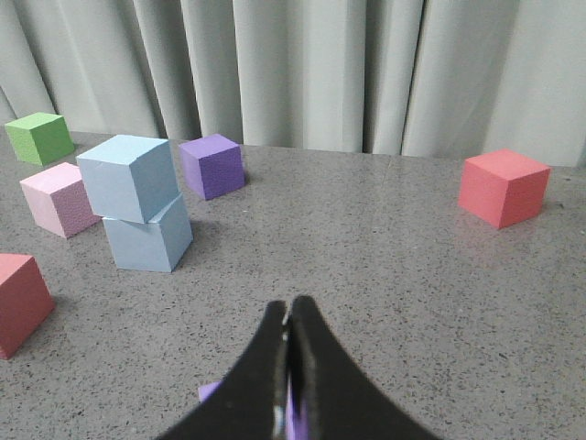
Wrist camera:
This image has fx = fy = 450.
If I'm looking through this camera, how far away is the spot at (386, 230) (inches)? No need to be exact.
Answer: Approximately 20 in.
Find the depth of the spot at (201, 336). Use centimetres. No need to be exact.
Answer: It's roughly 38 cm from the lens.
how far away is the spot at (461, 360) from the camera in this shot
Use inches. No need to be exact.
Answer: 14 in.
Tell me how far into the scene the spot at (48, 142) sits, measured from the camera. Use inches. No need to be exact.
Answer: Somewhere near 28 in.
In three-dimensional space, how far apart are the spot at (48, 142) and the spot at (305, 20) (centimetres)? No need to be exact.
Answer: Roughly 43 cm.
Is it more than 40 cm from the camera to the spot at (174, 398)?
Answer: no
